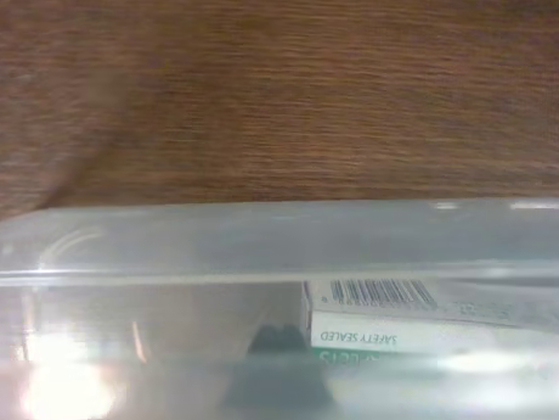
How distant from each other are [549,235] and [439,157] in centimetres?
4.3

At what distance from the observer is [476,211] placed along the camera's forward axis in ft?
0.383

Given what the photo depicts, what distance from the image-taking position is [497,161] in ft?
0.375

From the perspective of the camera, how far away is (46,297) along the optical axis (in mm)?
124

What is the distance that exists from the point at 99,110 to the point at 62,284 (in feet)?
0.181

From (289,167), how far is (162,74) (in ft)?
0.146

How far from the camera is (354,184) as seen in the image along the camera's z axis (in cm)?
11.6

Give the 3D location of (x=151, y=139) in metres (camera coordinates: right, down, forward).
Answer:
(-0.037, -0.020, 0.114)

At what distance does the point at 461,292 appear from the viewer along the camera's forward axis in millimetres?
117

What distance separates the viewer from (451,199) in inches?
4.58

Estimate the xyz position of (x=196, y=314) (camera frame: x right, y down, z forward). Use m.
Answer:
(-0.026, 0.033, 0.124)

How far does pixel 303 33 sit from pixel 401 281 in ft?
0.254

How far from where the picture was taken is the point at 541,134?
11.3 centimetres

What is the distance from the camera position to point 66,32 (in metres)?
0.110

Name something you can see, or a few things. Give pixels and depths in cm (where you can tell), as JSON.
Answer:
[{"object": "container wall", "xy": [136, 253], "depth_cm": 12.1}, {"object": "box", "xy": [404, 322]}]
